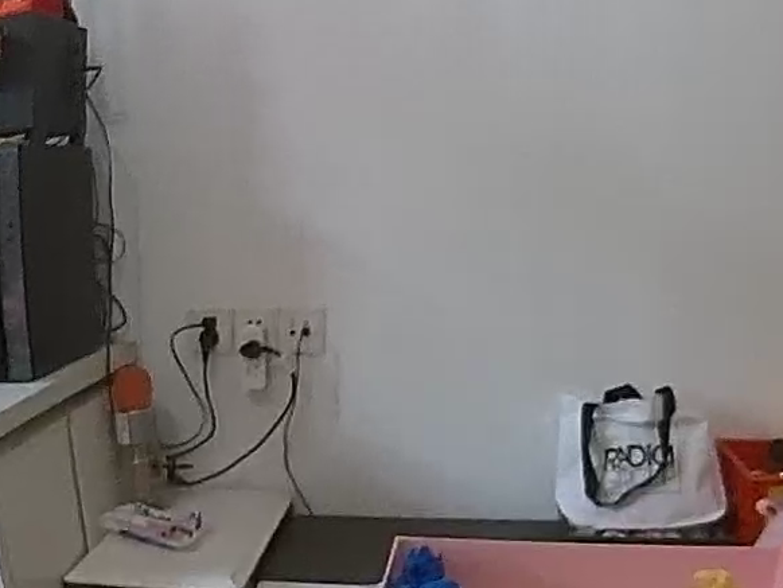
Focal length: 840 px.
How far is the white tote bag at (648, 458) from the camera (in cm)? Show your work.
Real size ≈ 28.1 cm
Edges: (557, 458), (716, 458)
Size in pixels = 716 - 557 = 159 px
Depth = focal length * real size / size in pixels = 840 * 28.1 / 159 = 148.5 cm
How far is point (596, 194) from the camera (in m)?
1.449
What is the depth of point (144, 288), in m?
1.512
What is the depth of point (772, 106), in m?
1.394
